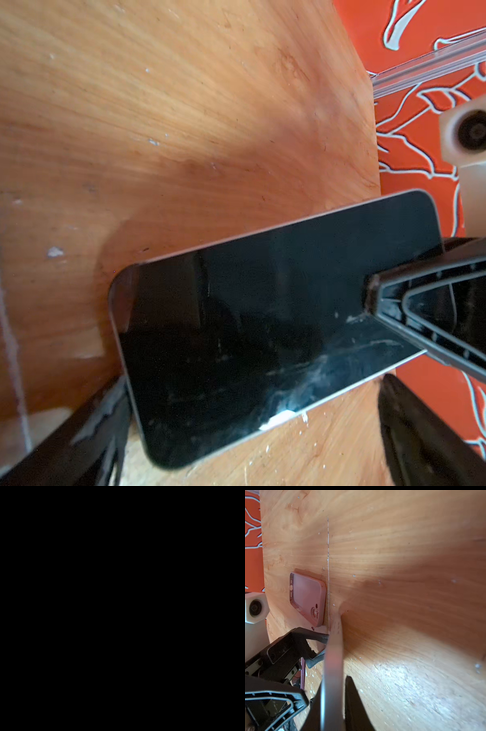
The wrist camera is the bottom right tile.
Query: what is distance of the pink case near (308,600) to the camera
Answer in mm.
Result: 249
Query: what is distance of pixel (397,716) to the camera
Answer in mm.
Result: 143
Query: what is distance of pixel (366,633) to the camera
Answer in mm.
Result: 158
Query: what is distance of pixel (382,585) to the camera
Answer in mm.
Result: 138
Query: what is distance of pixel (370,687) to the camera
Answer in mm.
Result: 163
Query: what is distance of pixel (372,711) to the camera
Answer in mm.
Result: 165
